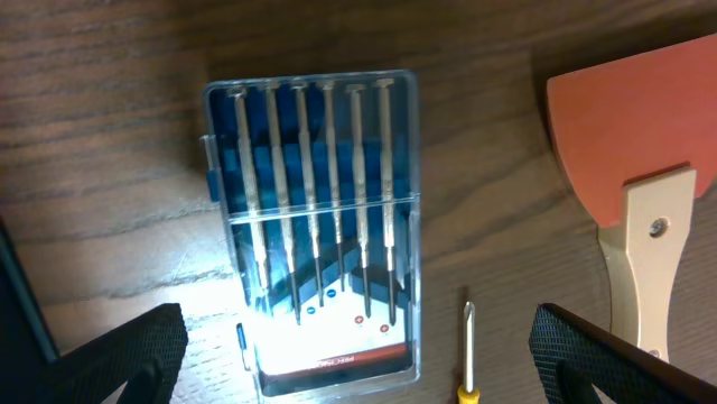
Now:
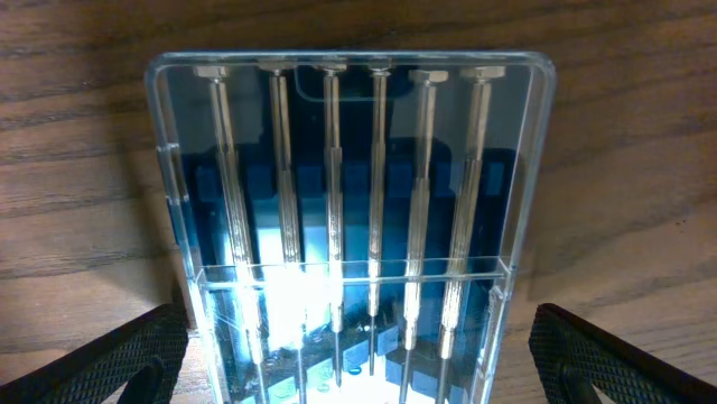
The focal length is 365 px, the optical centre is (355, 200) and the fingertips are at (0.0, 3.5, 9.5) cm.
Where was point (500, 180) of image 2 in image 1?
[403, 146]
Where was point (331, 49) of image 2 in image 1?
[297, 75]
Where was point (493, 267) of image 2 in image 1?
[408, 195]
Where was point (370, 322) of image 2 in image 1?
[338, 248]
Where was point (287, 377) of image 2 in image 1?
[285, 296]
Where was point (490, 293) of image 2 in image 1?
[409, 219]
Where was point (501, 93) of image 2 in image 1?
[394, 94]
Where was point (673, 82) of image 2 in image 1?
[490, 91]
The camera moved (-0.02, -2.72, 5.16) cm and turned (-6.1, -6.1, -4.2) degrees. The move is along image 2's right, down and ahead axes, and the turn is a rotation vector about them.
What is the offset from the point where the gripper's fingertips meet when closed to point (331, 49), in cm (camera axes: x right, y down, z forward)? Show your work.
Same point in image 1: (297, 75)
Lens distortion: small, but the shift is too small to rely on once the turn is undone
Depth by eye: about 7.5 cm
Right of the camera = (x - centre x) * depth / focal length = (331 - 355) * 7.5 / 365 = -0.5 cm
Down from the camera = (y - centre y) * depth / focal length = (49 - 200) * 7.5 / 365 = -3.1 cm
From the fingertips = (right, down, depth) - fingertips = (-0.5, -3.1, 7.5) - (0.0, 3.5, 9.5) = (-0.5, -6.6, -2.0) cm
If I closed now, would that point be between the fingertips? no
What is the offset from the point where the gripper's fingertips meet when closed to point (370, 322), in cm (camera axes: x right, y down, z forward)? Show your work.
Same point in image 1: (338, 248)
Lens distortion: small
Without the rotation = (338, 248) rotated by (6.1, 6.1, 4.2) degrees = (375, 209)
Parallax in y = 209 - 322 = -113 px
Pixels from centre = 209 - 200 = 9 px
Depth = (focal length * move down - pixels from centre * move ahead) / parallax = (365 * (-2.72) - 9 * 5.16) / (-113) = (-992.8 - 46.44) / (-113) = -1039.24 / (-113) = 9.2 cm
Right of the camera = (x - centre x) * depth / focal length = (370 - 355) * 9.2 / 365 = 0.4 cm
Down from the camera = (y - centre y) * depth / focal length = (322 - 200) * 9.2 / 365 = 3.1 cm
From the fingertips = (right, down, depth) - fingertips = (0.4, 3.1, 9.2) - (0.0, 3.5, 9.5) = (0.4, -0.4, -0.3) cm
If I closed now, would that point be between the fingertips? yes
